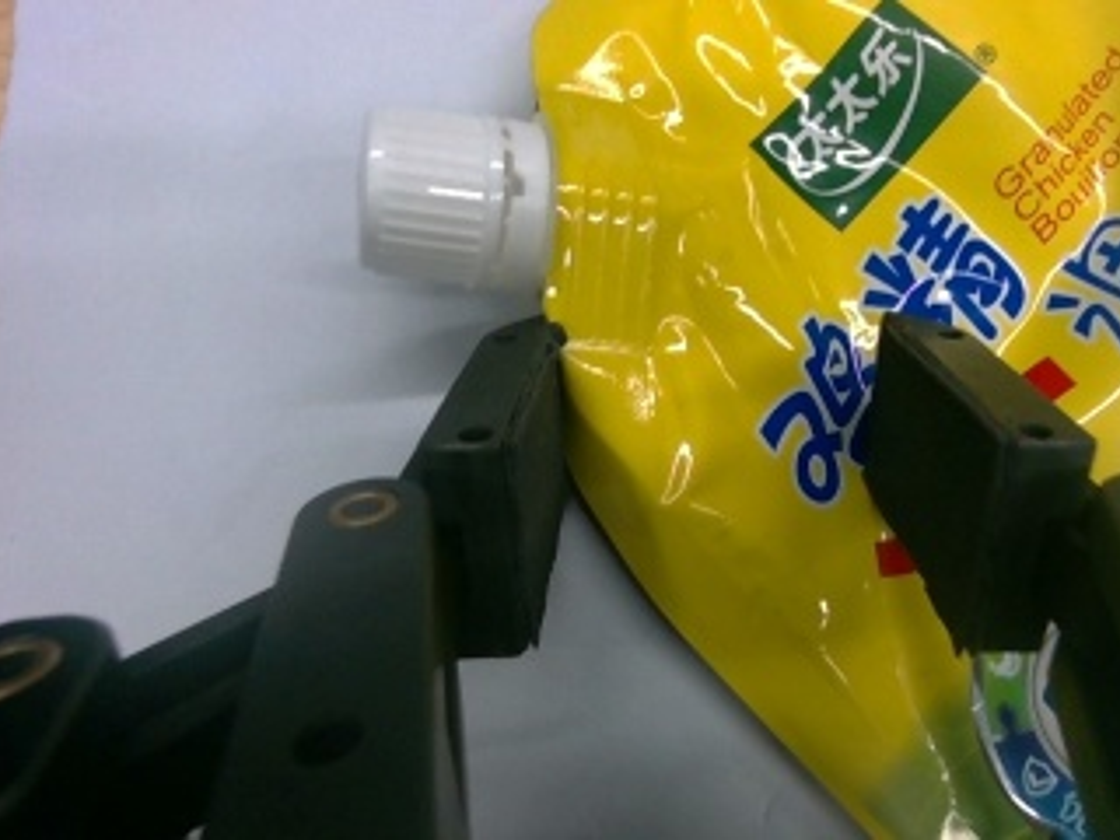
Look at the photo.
Using clock directions with 12 straight ahead, is the yellow pouch nearer 9 o'clock or 3 o'clock for someone behind the camera facing the same way?
Answer: 3 o'clock
If a cursor that belongs on the yellow pouch sat on the white cap @ <456, 169> instead, which way would it be off, left or right?
Answer: left
